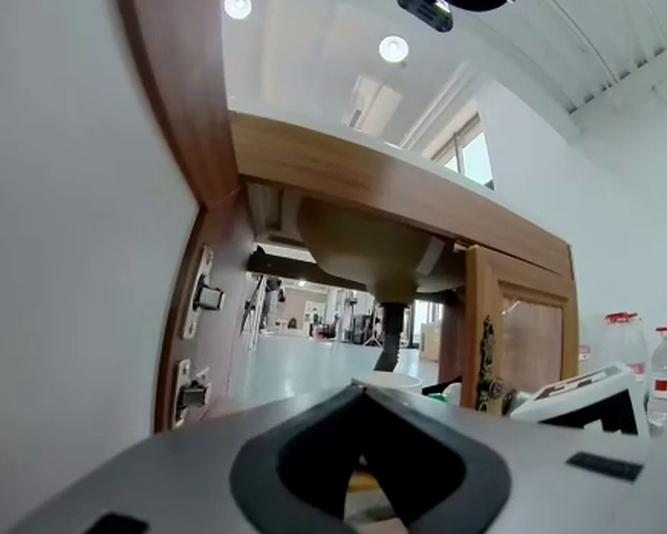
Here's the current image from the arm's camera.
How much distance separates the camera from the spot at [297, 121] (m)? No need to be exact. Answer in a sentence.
Looking through the camera, the spot at [297, 121] is about 0.21 m away.
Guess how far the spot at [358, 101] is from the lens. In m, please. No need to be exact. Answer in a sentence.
The range from the camera to the spot at [358, 101] is 4.52 m.
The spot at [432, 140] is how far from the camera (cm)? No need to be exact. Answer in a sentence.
The distance from the camera to the spot at [432, 140] is 442 cm.
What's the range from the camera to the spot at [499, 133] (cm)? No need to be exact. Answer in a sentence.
Along the camera's viewing axis, the spot at [499, 133] is 260 cm out.
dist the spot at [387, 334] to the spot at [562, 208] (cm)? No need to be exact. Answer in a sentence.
From the spot at [387, 334] to the spot at [562, 208] it is 266 cm.
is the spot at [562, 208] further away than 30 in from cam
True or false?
true
